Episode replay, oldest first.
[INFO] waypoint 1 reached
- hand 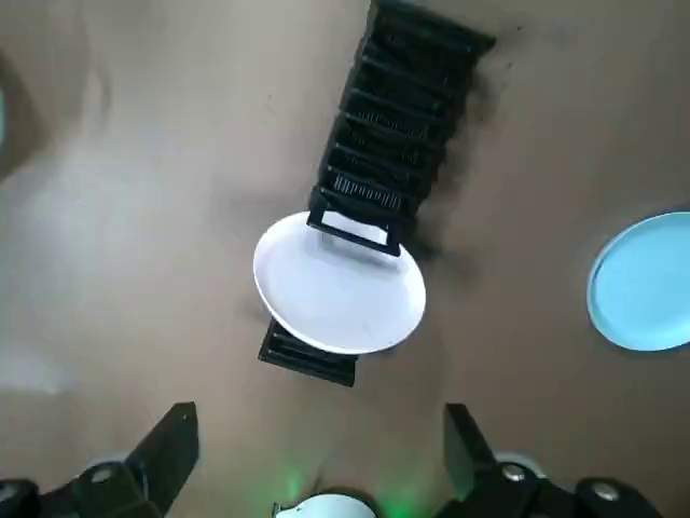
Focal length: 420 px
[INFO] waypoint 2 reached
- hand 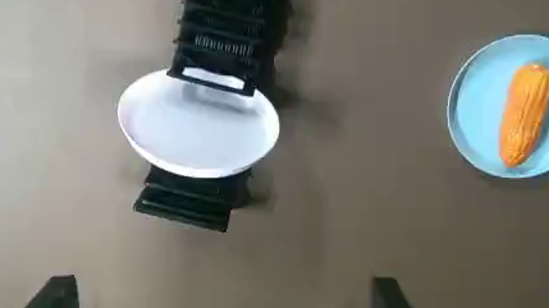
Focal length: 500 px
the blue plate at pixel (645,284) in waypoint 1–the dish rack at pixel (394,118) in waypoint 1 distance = 0.384 metres
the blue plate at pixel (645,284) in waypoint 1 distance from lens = 0.524 metres
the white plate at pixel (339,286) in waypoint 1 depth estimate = 0.453 metres
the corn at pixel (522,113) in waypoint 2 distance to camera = 0.605 metres
